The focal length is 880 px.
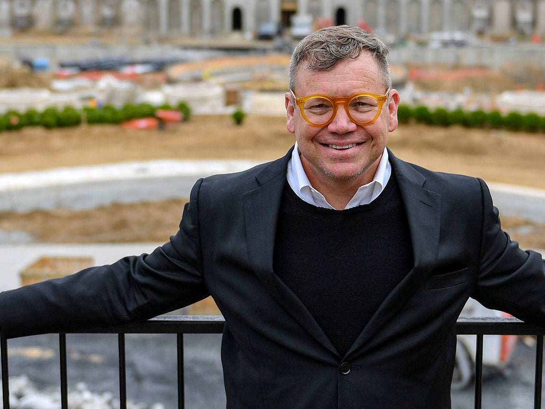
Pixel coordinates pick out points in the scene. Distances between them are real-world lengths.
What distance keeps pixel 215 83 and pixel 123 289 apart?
3385cm

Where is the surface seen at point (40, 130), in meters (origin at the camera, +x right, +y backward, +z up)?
(-7.78, -29.35, 2.47)

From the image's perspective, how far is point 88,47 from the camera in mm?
49951

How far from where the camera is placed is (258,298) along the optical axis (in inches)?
121

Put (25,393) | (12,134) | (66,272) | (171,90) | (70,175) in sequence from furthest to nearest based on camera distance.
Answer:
(171,90) → (12,134) → (70,175) → (66,272) → (25,393)

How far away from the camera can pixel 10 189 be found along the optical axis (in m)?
21.6

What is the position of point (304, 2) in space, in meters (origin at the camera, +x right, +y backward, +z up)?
(2.19, -59.98, 13.99)

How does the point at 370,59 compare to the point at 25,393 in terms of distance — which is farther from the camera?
the point at 25,393

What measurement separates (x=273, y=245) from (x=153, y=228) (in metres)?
15.9

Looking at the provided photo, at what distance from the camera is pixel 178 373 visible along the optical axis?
149 inches

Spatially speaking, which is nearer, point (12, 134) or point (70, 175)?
point (70, 175)

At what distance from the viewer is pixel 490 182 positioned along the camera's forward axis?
22992mm

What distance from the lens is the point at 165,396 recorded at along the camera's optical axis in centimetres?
1219

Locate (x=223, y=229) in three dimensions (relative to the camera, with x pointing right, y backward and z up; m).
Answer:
(-0.18, -3.19, -0.09)

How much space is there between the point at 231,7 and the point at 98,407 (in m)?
50.8

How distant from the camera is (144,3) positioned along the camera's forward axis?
59.3m

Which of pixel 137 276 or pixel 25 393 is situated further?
pixel 25 393

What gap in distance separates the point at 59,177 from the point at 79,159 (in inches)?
126

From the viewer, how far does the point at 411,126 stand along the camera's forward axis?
31051 mm

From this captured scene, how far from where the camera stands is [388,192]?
3157mm

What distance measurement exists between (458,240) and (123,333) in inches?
55.3

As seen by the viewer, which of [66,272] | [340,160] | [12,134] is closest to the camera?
[340,160]

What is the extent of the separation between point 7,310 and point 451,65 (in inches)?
1824
